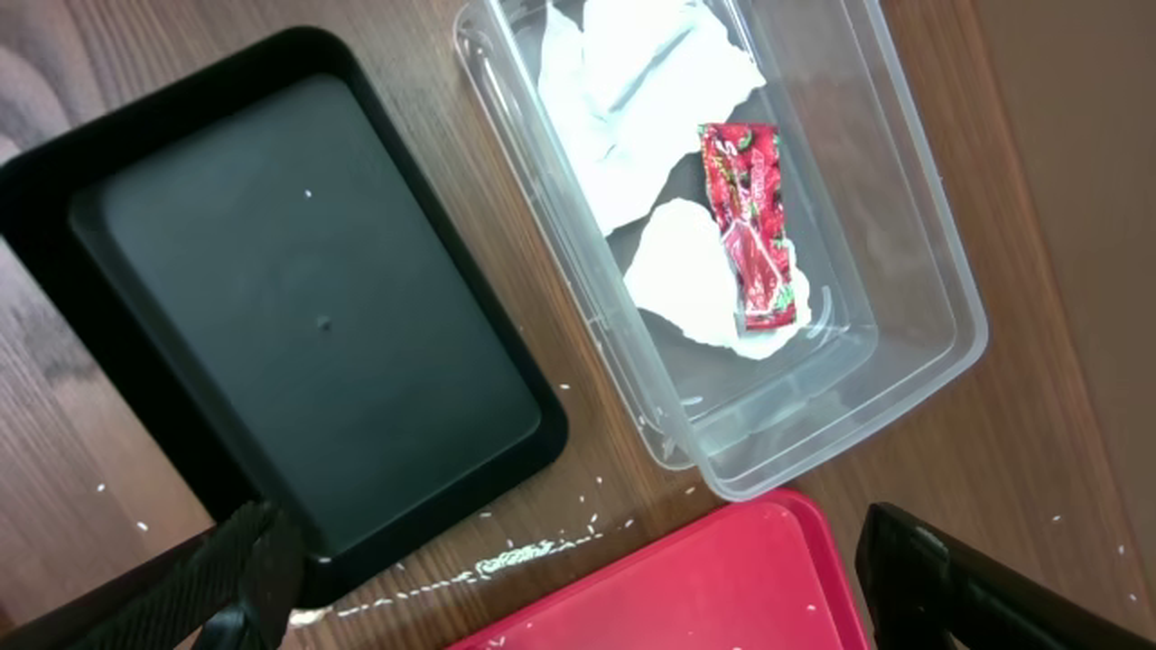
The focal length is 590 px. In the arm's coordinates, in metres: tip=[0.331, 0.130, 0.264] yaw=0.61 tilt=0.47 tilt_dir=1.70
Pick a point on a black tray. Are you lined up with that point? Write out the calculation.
Black tray: pixel (226, 228)
Where the gripper would land: (475, 361)
Error right in the image ≈ -0.139 m
Error up in the image ≈ 0.077 m
Image right, in the arm's axes = (cos(yaw), sin(yaw)) = (cos(0.61), sin(0.61)) = (0.820, 0.573)
Image up, in the arm's axes = (-sin(yaw), cos(yaw)) = (-0.573, 0.820)
Move = error right × image right + error up × image up = -0.139 × (0.820, 0.573) + 0.077 × (-0.573, 0.820) = (-0.158, -0.017) m
Goal = tip + move = (0.331, 0.130) + (-0.158, -0.017) = (0.173, 0.113) m
Distance to move = √((-0.158)² + (-0.017)²) = 0.159 m
Lined up (within 0.02 m)? 0.159 ≥ 0.02, so no
